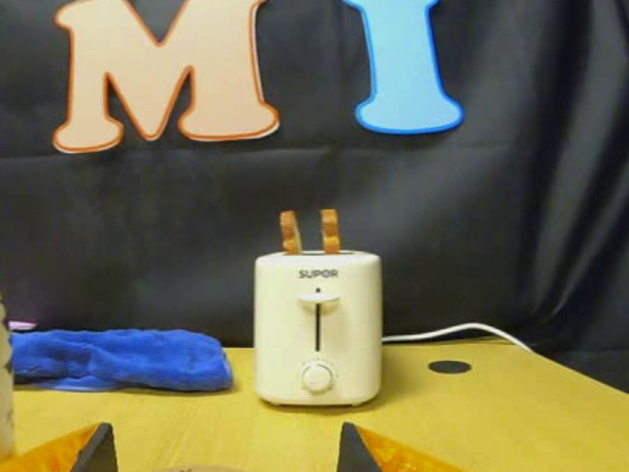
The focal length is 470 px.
Operator: the depth at point (553, 126) in cm? Tell me briefly.
Robot: 83.7 centimetres.
Operator: So which is further, point (484, 361) or point (32, 147)? Tell me briefly.
Robot: Probably point (32, 147).
Operator: What distance separates point (535, 272) from the camera in cm? Tell me briefly.
Robot: Close to 84.7 centimetres.
Operator: How far away from the viewer does point (522, 35) sit in cm? Tell me briefly.
Robot: I'd estimate 82.2 centimetres.
Operator: How far away does point (133, 272) sit from the point where this was shot in cm? Tell me briefly.
Robot: About 80.9 centimetres from the camera.
Operator: What distance separates point (199, 267) from the camera in cm? Tell me briefly.
Robot: Close to 81.6 centimetres.
